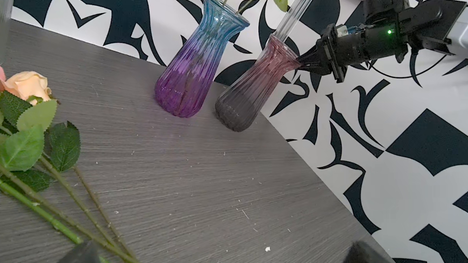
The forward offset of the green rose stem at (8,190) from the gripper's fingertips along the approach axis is 12.8 centimeters.
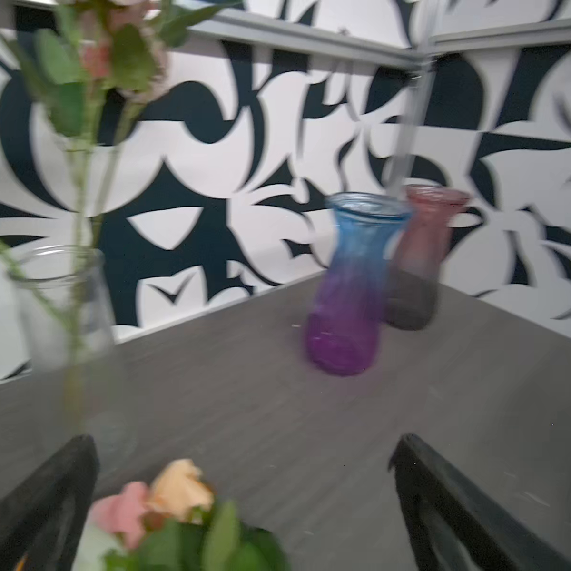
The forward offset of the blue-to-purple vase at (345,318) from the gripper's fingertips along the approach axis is 28.9 centimeters.
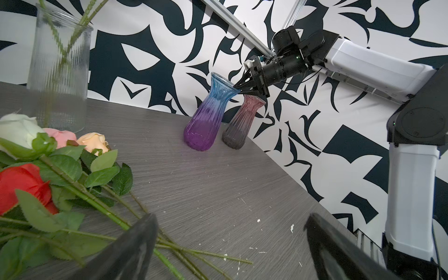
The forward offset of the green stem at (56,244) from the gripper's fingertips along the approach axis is 4.4 centimeters.
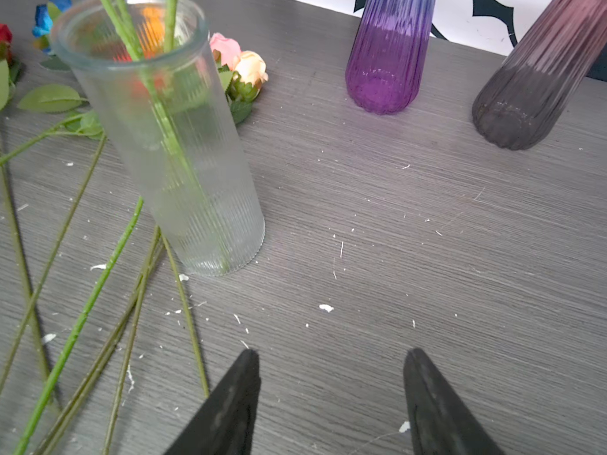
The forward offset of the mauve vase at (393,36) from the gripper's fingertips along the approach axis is 32.1 centimeters.
